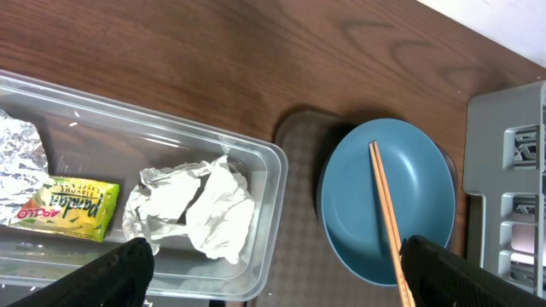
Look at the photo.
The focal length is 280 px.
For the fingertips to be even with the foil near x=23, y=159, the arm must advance 0.150 m.
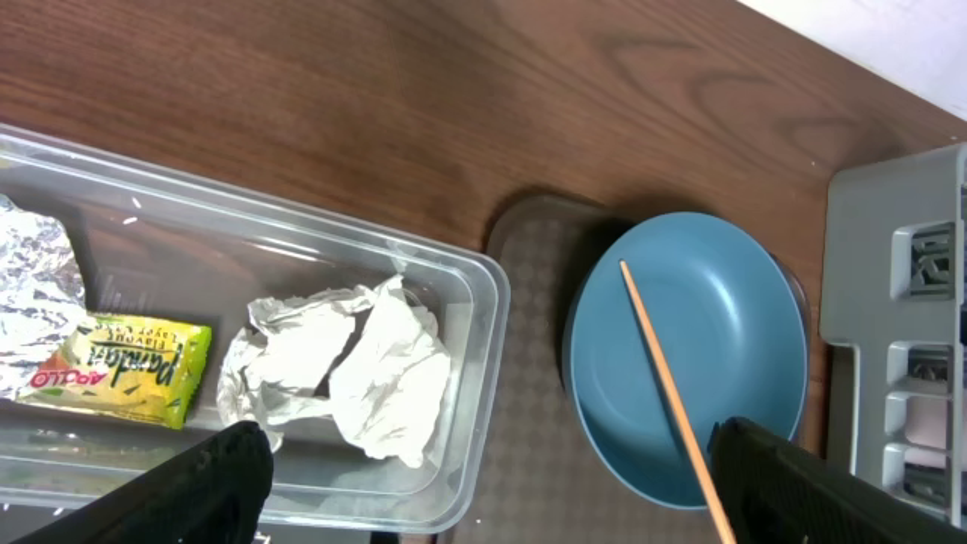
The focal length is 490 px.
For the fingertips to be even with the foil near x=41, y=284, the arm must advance 0.149 m.
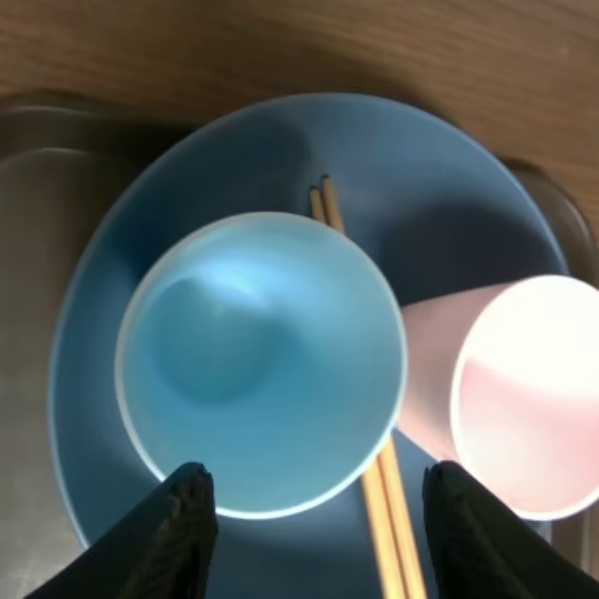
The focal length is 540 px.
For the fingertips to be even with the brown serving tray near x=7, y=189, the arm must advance 0.120 m.
